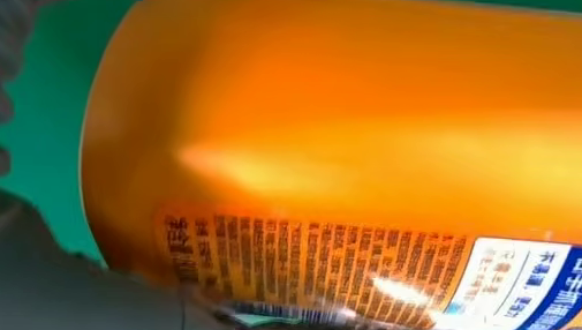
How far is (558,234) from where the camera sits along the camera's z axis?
0.318ft

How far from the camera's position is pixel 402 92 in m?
0.10

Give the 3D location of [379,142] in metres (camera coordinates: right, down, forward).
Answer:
(0.016, -0.004, 0.092)

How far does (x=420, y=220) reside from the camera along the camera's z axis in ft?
0.32

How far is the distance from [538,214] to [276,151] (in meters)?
0.05

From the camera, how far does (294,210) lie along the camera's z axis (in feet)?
0.31

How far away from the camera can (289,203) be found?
9.4 cm

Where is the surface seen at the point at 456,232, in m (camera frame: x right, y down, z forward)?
(0.032, 0.013, 0.097)

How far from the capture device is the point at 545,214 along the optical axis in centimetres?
9.5

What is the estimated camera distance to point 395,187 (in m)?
0.09

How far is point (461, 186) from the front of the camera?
3.71 inches

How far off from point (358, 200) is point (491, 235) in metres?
0.03

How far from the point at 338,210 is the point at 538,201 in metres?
0.04

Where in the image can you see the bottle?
(466, 159)
